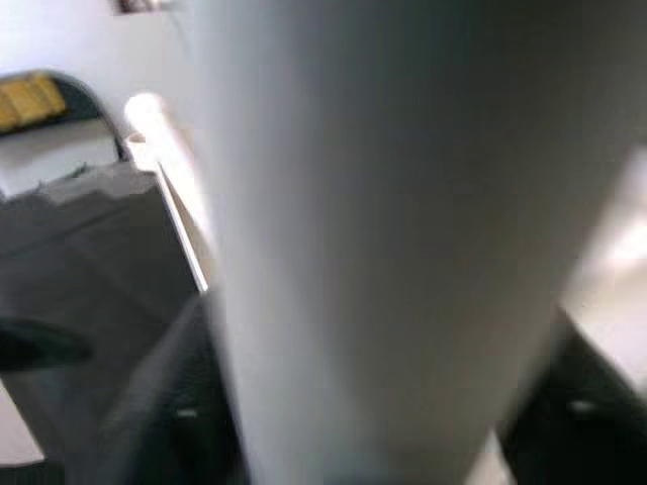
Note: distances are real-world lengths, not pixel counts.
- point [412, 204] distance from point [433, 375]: 0.029m
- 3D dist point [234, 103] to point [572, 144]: 0.037m
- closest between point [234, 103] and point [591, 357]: Point [234, 103]
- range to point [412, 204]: 0.047m
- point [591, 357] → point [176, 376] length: 0.067m
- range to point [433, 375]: 0.061m
